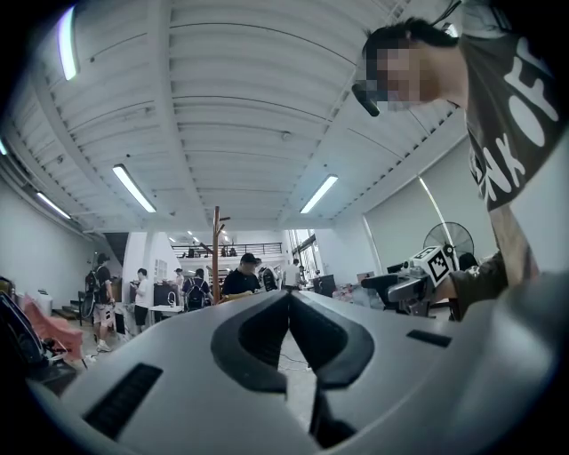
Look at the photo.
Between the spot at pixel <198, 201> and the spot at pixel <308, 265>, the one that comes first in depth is the spot at pixel <198, 201>.
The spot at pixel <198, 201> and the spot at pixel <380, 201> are 404 cm apart.
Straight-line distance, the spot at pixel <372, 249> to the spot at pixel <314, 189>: 222 cm.
